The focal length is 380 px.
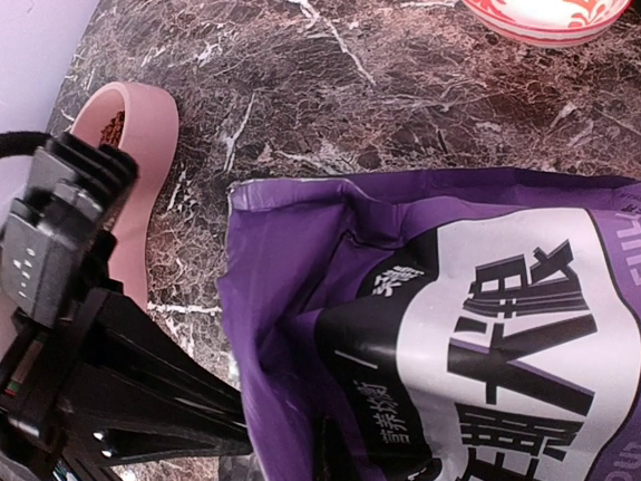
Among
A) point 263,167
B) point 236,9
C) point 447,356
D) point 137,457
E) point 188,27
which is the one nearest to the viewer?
point 447,356

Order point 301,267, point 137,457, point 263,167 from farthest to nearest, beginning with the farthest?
1. point 263,167
2. point 137,457
3. point 301,267

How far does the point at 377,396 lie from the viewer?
0.084m

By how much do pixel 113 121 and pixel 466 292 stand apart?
41.3cm

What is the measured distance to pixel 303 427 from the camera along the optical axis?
0.268 ft

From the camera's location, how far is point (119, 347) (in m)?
0.129

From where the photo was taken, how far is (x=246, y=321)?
85 mm

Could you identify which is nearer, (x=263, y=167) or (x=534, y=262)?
(x=534, y=262)

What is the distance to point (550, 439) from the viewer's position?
0.065 meters

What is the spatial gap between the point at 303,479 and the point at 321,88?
0.855 ft

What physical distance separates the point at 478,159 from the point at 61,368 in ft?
0.765

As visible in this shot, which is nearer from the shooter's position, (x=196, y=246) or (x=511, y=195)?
(x=511, y=195)

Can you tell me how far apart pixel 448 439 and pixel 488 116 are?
196mm

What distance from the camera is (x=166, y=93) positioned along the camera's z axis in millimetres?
345

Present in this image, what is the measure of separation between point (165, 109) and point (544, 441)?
1.213ft

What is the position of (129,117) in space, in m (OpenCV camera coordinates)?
(-0.170, -0.110, 0.301)

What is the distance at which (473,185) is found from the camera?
206 mm

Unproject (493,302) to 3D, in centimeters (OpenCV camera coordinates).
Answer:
(4.0, 1.4, 8.2)

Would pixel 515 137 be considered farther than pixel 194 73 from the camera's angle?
No

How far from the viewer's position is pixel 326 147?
262 millimetres

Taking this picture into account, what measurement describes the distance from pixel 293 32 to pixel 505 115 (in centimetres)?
18.9

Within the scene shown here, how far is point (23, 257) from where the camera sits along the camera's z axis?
73 mm

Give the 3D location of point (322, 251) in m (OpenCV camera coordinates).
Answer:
(0.001, 0.003, 0.111)
